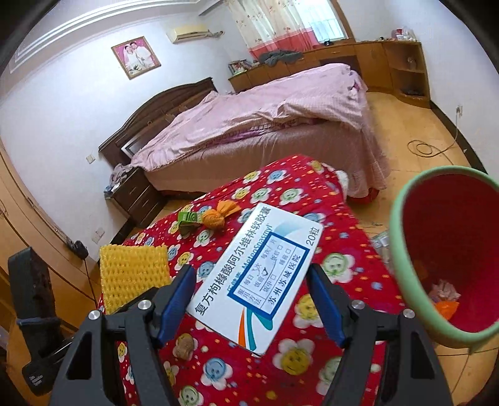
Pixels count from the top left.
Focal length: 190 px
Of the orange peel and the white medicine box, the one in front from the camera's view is the white medicine box.
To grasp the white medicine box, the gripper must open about 1.9 inches.
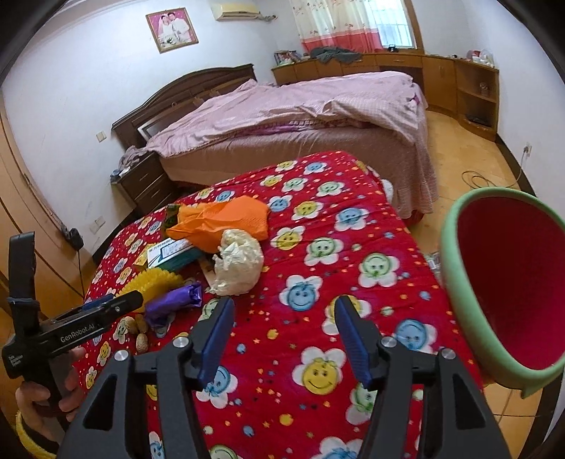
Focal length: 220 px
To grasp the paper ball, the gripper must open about 1.8 inches.
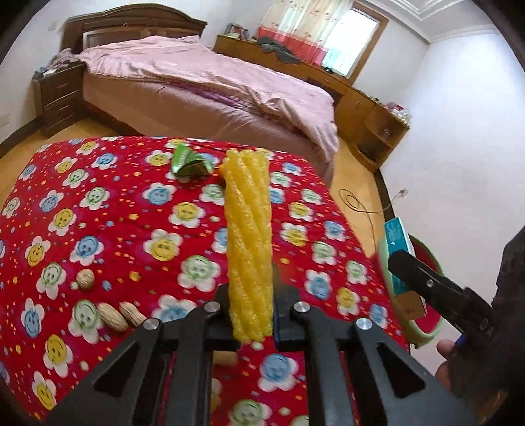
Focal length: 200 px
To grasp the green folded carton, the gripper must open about 1.6 inches.
